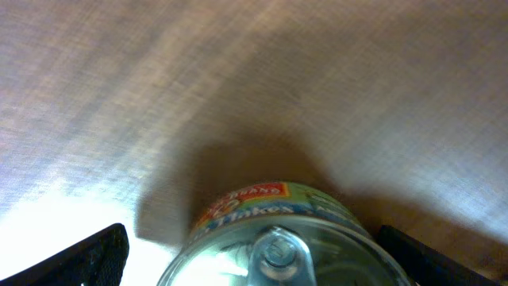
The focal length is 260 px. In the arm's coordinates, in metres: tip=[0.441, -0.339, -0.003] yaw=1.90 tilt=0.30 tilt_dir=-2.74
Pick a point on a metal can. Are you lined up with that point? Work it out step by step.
Metal can: at (278, 235)
Spot straight below the gripper: (251, 236)
Gap right in the picture ≈ 0.009 m
Gap up in the picture ≈ 0.013 m
Picture right, in the arm's axes = (cos(yaw), sin(yaw)) = (cos(1.90), sin(1.90)) = (-0.323, 0.946)
Picture up, in the arm's axes = (-sin(yaw), cos(yaw)) = (-0.946, -0.323)
Move = gap right × picture right + gap up × picture up = 0.009 × (-0.323, 0.946) + 0.013 × (-0.946, -0.323) = (-0.015, 0.004) m
New position = tip + move = (0.441, -0.339) + (-0.015, 0.004) = (0.426, -0.335) m
Length of the move = √((-0.015)² + 0.004²) = 0.016 m
Lined up (within 0.02 m)? 0.016 < 0.02, so yes
